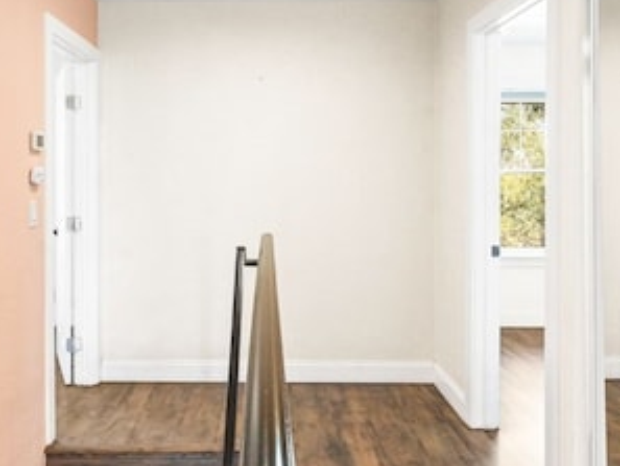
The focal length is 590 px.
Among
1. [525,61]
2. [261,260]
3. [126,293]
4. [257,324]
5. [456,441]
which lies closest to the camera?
[257,324]

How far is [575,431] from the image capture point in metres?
2.37

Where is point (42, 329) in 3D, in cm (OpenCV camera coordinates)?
(-131, 46, 285)

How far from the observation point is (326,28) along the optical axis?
3962 millimetres

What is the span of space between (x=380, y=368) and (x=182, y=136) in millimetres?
2099

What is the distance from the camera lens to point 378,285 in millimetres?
4193

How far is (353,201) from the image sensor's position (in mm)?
4119

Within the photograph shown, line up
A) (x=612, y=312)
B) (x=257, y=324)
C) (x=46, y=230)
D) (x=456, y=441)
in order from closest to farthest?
(x=257, y=324), (x=612, y=312), (x=46, y=230), (x=456, y=441)

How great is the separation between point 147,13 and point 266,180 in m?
1.40

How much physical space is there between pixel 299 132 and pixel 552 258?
2051 mm

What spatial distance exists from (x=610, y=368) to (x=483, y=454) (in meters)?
1.21

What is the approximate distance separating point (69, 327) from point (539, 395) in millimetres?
3111

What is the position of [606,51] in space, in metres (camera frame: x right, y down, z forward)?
(1.05, -0.65, 2.14)

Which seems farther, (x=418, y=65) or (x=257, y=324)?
(x=418, y=65)

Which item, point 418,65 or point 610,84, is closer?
point 610,84

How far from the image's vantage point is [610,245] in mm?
2185

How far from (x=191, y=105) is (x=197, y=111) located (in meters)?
0.06

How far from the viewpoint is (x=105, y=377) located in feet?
13.2

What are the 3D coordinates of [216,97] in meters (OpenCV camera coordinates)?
(-0.65, -0.94, 3.96)

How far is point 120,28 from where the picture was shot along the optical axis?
3.84 m

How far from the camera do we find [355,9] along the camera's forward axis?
396 cm

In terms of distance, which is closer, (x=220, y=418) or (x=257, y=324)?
(x=257, y=324)

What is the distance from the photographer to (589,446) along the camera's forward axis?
7.64ft
